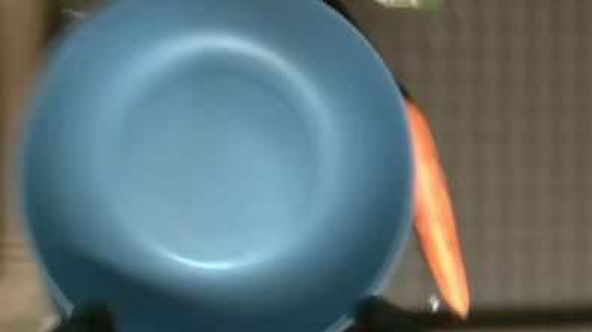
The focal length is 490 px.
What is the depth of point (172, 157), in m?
0.29
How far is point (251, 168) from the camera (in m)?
0.29
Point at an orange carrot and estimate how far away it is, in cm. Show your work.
Location: (434, 219)
Opposite edges: (411, 101), (452, 308)
Apparent size = √((452 − 411)² + (308 − 101)²) = 211 px
Real size ≈ 12.8 cm
Depth = focal length × real size / apparent size = 490 × 12.8 / 211 = 29.7 cm
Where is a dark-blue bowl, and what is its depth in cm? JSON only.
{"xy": [216, 172], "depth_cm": 28.9}
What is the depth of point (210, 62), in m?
0.29
